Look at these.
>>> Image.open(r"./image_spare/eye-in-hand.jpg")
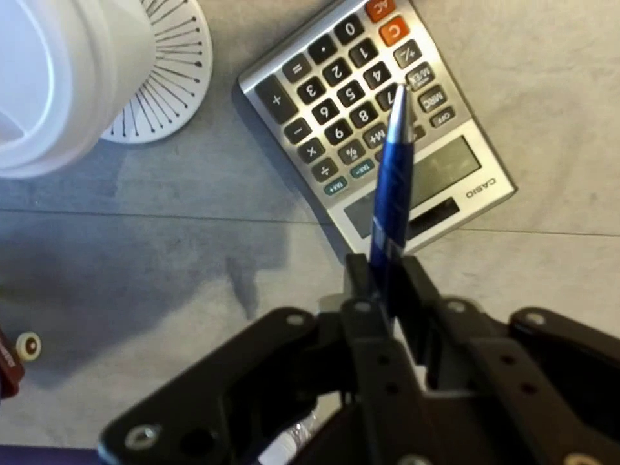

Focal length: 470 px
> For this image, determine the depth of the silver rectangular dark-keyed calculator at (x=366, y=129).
It's roughly 27.1 cm from the lens.
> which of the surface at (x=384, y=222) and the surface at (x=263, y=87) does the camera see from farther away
The farther one is the surface at (x=263, y=87).
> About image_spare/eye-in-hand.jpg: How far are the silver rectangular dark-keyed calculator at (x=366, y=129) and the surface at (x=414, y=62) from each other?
4.4 cm
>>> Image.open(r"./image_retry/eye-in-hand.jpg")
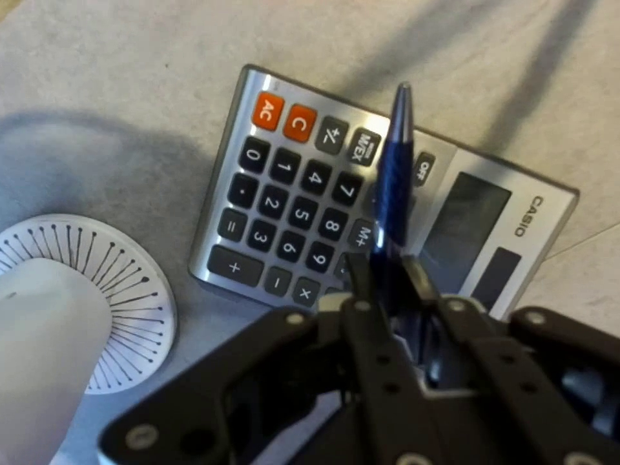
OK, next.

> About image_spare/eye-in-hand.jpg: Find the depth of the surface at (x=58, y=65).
Looks like 15.5 cm.
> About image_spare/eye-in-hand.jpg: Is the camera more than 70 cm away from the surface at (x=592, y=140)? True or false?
False
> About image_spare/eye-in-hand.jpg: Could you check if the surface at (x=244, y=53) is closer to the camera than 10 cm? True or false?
False
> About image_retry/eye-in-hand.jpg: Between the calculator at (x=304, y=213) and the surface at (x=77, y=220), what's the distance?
Somewhere around 10.9 cm.
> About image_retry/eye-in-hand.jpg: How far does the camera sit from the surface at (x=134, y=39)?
It's roughly 19.7 cm from the lens.
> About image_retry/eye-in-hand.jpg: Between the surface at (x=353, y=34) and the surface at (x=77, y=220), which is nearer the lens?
That would be the surface at (x=353, y=34).
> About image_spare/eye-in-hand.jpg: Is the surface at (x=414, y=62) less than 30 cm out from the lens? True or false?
True
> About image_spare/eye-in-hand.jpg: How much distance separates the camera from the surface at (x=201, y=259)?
32.4 cm.
